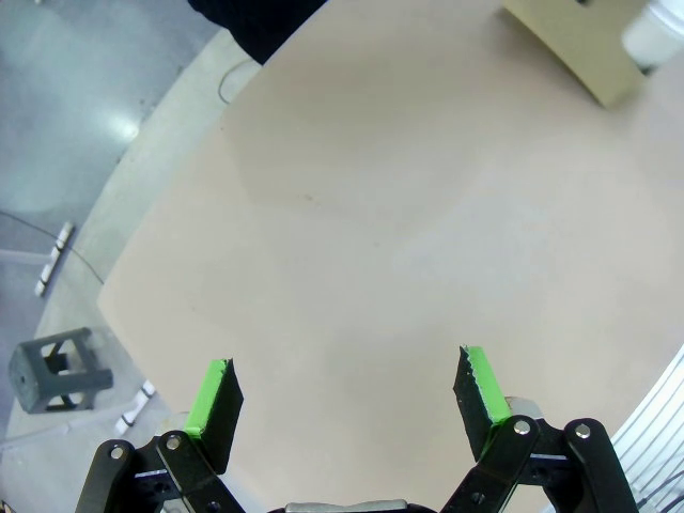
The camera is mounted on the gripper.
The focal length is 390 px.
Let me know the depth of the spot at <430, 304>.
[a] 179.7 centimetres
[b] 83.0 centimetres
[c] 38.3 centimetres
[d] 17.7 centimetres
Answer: c
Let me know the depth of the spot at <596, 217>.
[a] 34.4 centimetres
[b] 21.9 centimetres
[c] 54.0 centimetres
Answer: a
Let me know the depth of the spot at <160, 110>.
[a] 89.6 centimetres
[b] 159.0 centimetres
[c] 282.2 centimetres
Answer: b
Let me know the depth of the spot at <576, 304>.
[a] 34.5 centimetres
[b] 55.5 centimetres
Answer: a
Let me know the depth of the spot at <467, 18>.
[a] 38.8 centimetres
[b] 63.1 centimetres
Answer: a
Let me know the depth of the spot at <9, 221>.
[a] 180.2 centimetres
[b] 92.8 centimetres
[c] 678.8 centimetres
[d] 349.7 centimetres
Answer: a
